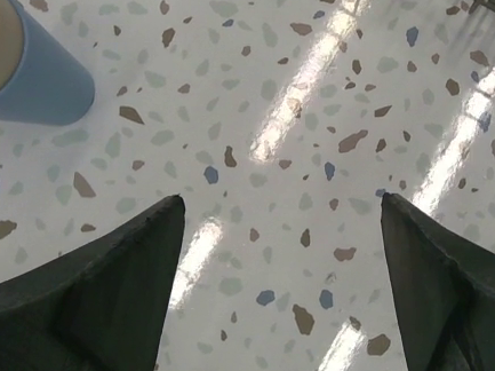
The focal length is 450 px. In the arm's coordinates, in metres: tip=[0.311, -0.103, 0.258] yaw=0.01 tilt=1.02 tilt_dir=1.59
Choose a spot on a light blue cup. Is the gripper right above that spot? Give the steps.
Light blue cup: pixel (50, 89)
Going straight down, the gripper lands at: (297, 207)
Offset right in the picture ≈ -0.177 m
Offset up in the picture ≈ 0.082 m
Picture right, in the arm's axes = (cos(yaw), sin(yaw)) = (cos(0.01), sin(0.01)) = (1.000, 0.010)
Picture up, in the arm's axes = (-sin(yaw), cos(yaw)) = (-0.010, 1.000)
Move = offset right · picture right + offset up · picture up = -0.177 · (1.000, 0.010) + 0.082 · (-0.010, 1.000) = (-0.178, 0.080) m
Goal = tip + move = (0.311, -0.103) + (-0.178, 0.080) = (0.133, -0.023) m
Distance to move = √((-0.178)² + 0.080²) = 0.195 m
Lined up (within 0.02 m)? 0.195 ≥ 0.02, so no
